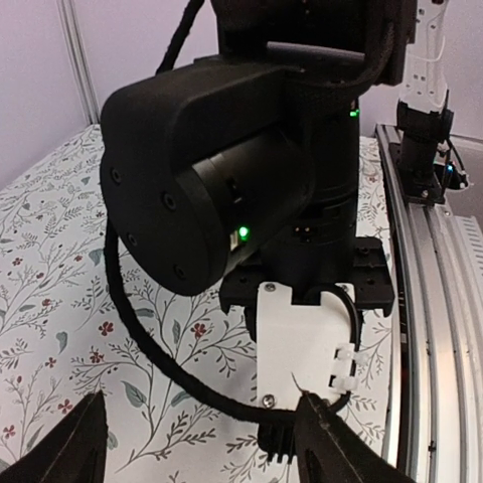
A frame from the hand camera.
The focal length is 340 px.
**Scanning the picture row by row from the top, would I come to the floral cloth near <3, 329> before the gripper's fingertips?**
Yes

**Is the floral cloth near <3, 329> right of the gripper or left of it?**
Left

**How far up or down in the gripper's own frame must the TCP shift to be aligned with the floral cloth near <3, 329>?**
Down by 15.8 centimeters

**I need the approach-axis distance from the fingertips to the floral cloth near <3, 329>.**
Approx. 20.1 centimeters

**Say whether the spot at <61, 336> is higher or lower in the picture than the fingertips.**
Higher

